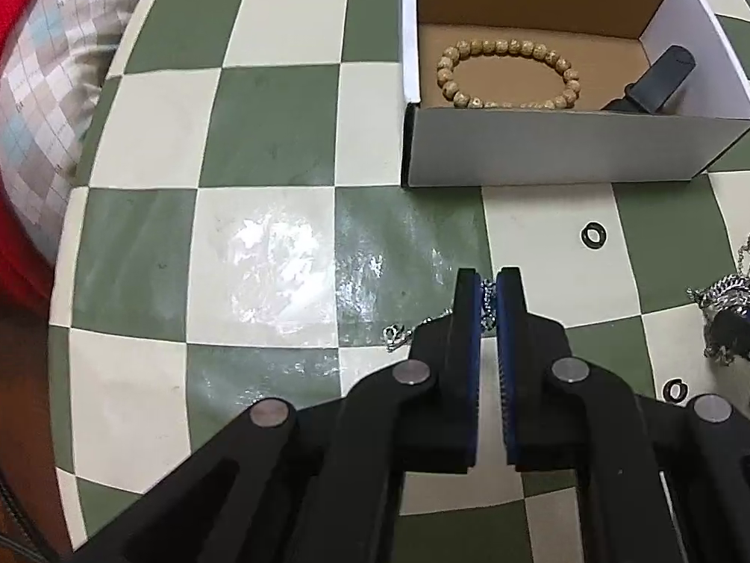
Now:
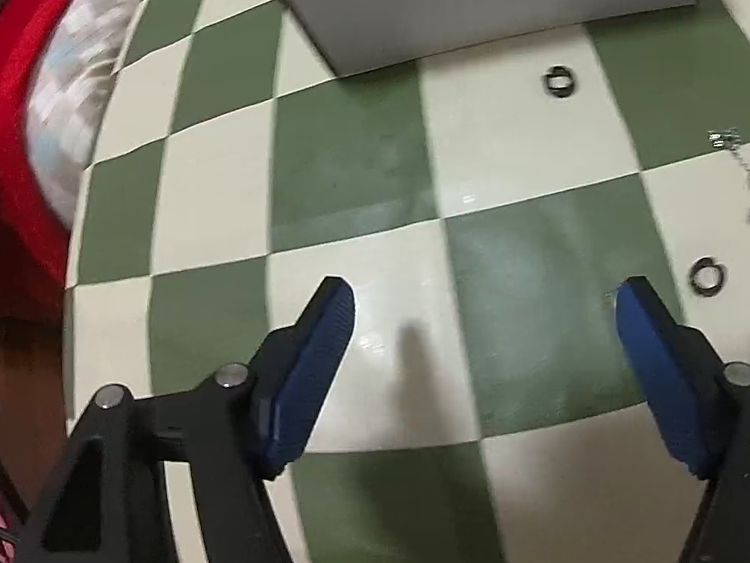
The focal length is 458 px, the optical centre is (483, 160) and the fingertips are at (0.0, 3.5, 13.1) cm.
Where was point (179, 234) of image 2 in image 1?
[219, 306]
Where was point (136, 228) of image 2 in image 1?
[160, 286]
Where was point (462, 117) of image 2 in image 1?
[518, 251]
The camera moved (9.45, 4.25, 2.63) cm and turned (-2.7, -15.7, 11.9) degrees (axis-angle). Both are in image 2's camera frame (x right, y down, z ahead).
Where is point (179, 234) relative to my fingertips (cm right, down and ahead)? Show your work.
Same point in image 1: (219, 306)
Lens distortion: too large to triangulate
Depth: about 18.5 cm
Right of the camera: about -14.8 cm
Down from the camera: about 3.6 cm
Offset = (right, down, depth) - fingertips = (-14.8, 3.6, 18.5) - (0.0, 3.5, 13.1) = (-14.8, 0.1, 5.4) cm
Between the fingers? no
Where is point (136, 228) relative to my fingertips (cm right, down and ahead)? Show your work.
Same point in image 1: (160, 286)
Lens distortion: too large to triangulate
Depth: about 19.1 cm
Right of the camera: about -18.6 cm
Down from the camera: about 3.6 cm
Offset = (right, down, depth) - fingertips = (-18.6, 3.6, 19.1) - (0.0, 3.5, 13.1) = (-18.6, 0.1, 6.0) cm
Between the fingers? no
